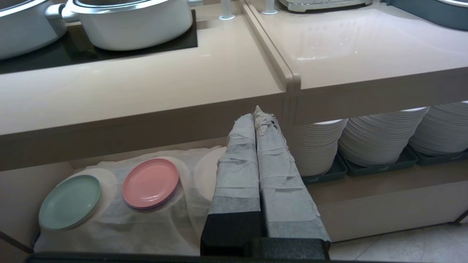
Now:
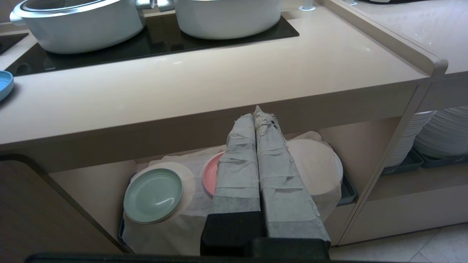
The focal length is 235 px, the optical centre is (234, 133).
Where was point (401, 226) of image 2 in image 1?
[337, 233]
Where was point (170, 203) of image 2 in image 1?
[86, 210]
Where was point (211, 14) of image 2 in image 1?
[103, 26]
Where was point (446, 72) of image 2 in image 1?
[302, 87]
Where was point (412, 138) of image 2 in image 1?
[332, 147]
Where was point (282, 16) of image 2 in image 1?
[192, 26]
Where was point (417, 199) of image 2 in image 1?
[342, 207]
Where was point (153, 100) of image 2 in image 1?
[17, 114]
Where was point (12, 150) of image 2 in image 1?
out of view
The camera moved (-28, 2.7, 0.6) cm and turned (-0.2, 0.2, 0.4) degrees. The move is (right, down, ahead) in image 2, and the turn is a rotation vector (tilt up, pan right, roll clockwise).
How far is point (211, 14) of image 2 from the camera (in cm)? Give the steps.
Match in image 1: (103, 26)
Lens distortion: small
With the camera's turn undone = (103, 26) rotated by (0.2, -0.2, -0.4) degrees = (101, 26)
Parallax in x = 101 − 211 = -110 px
Pixels from centre = 101 − 234 = -133 px
Depth = (focal length × move right − pixels from centre × move ahead) / parallax = (235 × (-28) − (-133) × 0.6) / (-110) = (-6580 − (-79.8)) / (-110) = -6500.2 / (-110) = 59.1 cm
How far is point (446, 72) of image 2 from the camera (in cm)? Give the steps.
Match in image 1: (302, 87)
Lens distortion: small
With the camera's turn undone = (302, 87) rotated by (0.2, -0.2, -0.4) degrees = (301, 86)
Parallax in x = 301 − 446 = -145 px
Pixels from centre = 301 − 234 = 67 px
Depth = (focal length × move right − pixels from centre × move ahead) / parallax = (235 × (-28) − 67 × 0.6) / (-145) = (-6580 − 40.2) / (-145) = -6620.2 / (-145) = 45.7 cm
